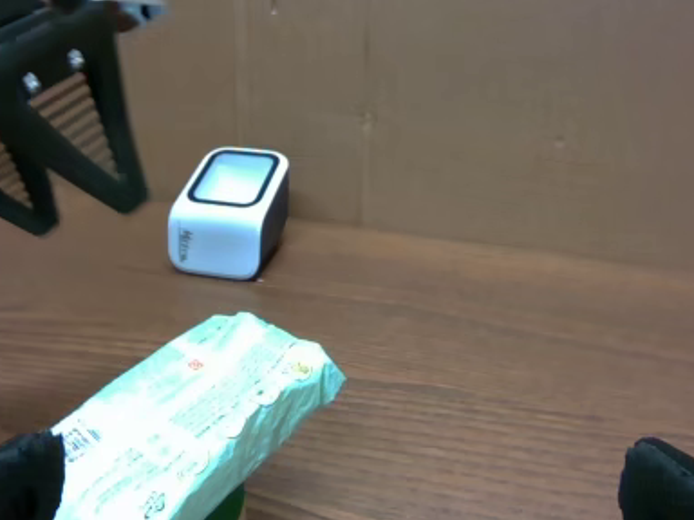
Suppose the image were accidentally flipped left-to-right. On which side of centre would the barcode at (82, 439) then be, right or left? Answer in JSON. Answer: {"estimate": "right"}
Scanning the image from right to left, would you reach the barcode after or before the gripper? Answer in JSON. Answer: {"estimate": "after"}
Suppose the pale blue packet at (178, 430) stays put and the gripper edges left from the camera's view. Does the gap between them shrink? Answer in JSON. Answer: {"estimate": "yes"}
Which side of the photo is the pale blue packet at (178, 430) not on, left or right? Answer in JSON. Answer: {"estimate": "right"}
